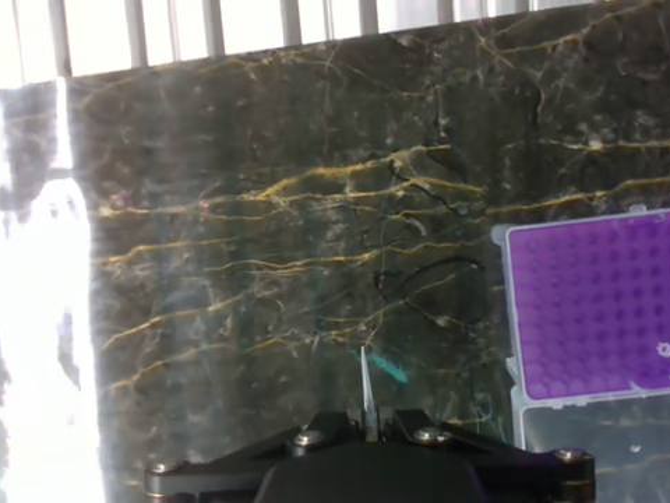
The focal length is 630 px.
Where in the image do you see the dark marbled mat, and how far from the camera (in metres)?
(279, 210), 0.333 metres

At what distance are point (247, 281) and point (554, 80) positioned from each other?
0.626ft

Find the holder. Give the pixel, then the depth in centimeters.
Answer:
(645, 296), 28.0 centimeters

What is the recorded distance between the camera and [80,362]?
1.142ft

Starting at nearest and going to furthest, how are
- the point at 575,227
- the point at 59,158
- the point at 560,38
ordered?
the point at 575,227, the point at 560,38, the point at 59,158

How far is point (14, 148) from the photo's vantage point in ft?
1.117

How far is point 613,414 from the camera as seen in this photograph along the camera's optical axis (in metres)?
0.328

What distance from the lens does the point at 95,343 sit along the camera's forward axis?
34.7 cm

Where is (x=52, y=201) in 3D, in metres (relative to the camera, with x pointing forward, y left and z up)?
(0.341, 0.147, 0.026)

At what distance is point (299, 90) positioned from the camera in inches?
12.87

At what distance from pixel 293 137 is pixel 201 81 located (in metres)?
0.055

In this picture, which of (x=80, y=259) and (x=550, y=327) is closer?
(x=550, y=327)

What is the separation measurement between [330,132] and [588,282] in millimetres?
148

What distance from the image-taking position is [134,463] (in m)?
0.351

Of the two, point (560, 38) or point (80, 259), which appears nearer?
point (560, 38)

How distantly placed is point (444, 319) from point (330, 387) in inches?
2.81

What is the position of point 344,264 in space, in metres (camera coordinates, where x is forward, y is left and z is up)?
(0.333, -0.005, -0.007)

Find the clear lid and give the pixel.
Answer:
(649,446)

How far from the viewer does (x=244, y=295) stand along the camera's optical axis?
33.9 cm

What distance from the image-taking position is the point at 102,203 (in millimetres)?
340
